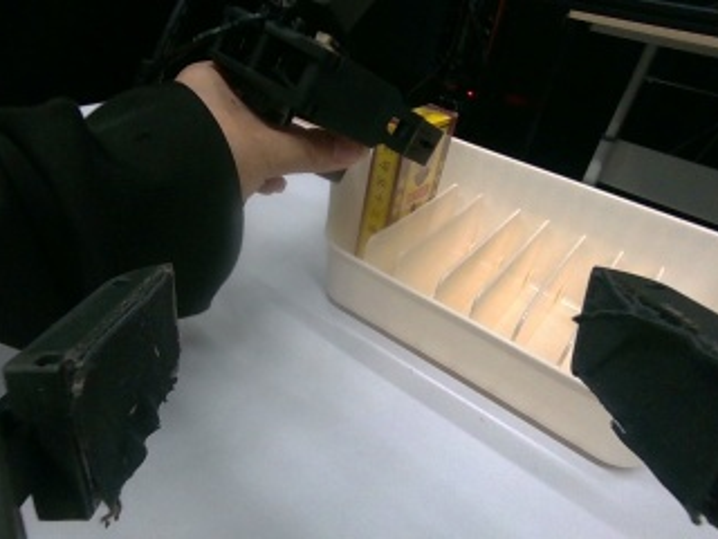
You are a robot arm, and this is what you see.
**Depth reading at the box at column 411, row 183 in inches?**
12.8 inches

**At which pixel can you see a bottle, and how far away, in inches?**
I can't spot any bottle.

